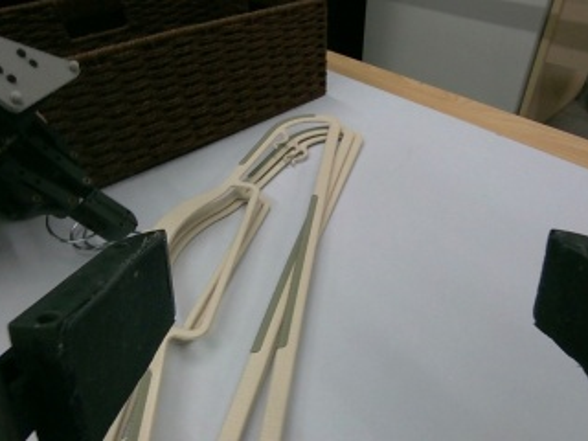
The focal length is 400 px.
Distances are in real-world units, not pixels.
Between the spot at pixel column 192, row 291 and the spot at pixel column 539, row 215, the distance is 29 cm.
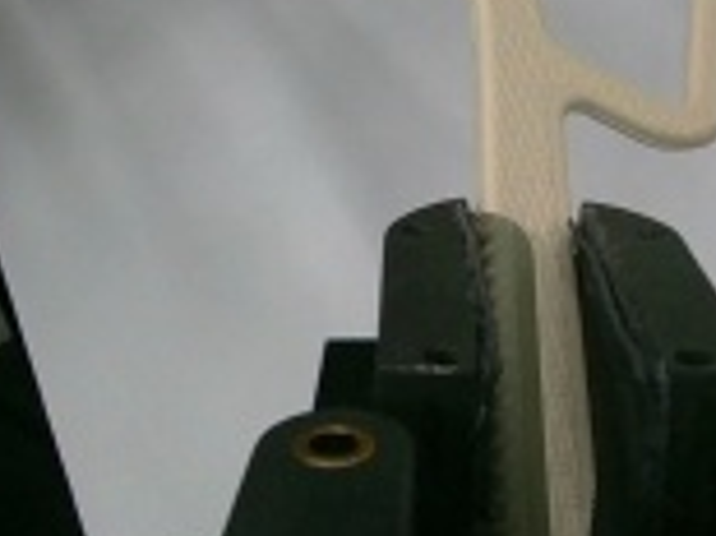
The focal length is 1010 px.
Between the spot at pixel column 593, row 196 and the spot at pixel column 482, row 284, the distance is 13 cm.
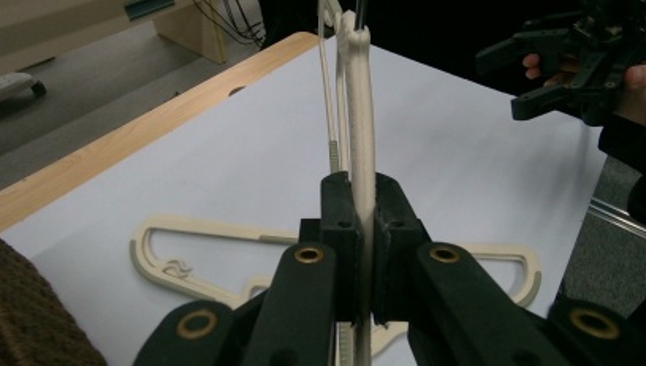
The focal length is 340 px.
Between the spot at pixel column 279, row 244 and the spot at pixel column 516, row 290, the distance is 24 cm.
